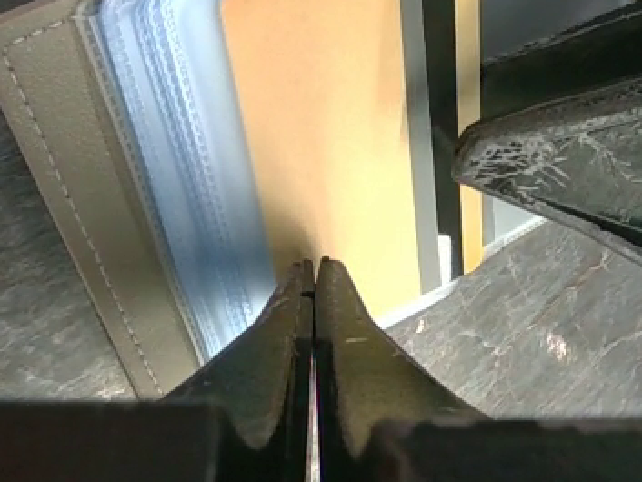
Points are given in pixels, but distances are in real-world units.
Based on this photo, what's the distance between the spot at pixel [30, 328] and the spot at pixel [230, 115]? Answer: 53 mm
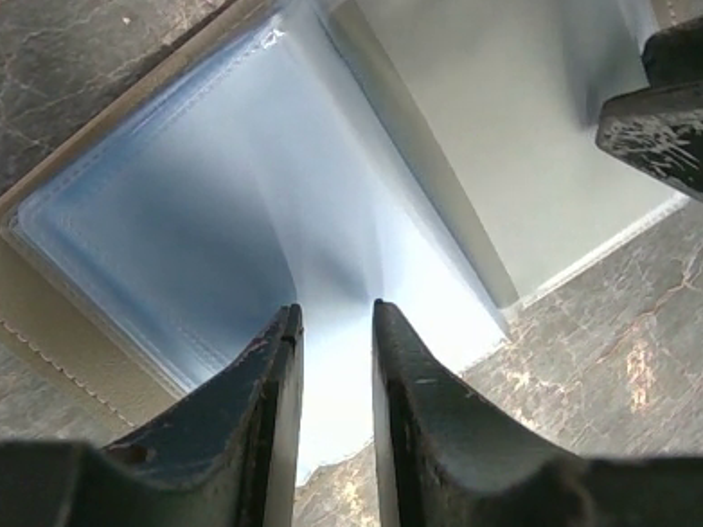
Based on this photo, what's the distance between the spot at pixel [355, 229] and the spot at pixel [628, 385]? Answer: 126 mm
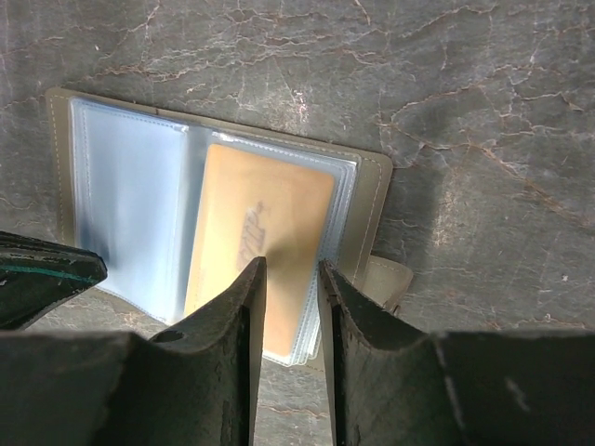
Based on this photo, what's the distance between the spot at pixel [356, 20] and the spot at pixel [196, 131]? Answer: 77 mm
